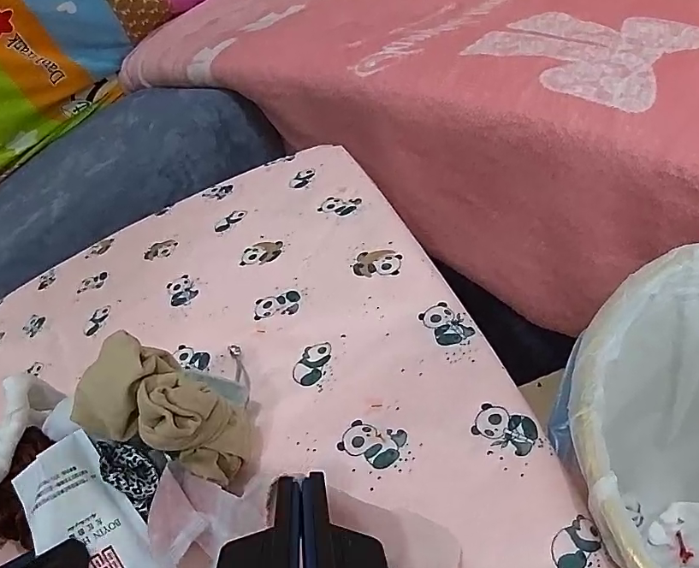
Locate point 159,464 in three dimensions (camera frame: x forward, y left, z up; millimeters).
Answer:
(251, 98, -92)

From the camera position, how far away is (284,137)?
29.98 inches

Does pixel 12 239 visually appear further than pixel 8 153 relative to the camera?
No

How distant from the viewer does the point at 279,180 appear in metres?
0.496

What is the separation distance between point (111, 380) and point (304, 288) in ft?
0.540

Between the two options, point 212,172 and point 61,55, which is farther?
point 61,55

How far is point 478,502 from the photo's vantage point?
227 mm

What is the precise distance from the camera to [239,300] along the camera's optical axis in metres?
0.381

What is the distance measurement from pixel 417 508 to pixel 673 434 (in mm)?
279

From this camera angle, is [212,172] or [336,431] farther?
[212,172]

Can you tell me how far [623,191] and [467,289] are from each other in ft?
0.871

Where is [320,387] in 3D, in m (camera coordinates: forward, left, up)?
(0.303, 0.017, -0.060)

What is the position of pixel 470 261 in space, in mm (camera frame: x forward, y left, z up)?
(563, -130, 26)

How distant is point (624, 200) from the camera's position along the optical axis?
0.372 meters

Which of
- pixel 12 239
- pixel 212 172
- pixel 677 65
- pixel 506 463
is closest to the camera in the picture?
pixel 506 463

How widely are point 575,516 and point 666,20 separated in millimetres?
580

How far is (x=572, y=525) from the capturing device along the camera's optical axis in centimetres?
20.6

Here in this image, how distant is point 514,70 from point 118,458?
0.442 meters

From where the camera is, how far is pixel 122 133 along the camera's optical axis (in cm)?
81.2

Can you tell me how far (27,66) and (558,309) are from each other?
97.6 centimetres

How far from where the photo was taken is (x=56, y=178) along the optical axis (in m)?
0.775

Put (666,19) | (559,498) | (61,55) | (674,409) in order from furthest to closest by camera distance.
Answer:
1. (61,55)
2. (666,19)
3. (674,409)
4. (559,498)

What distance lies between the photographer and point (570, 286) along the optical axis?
457 mm
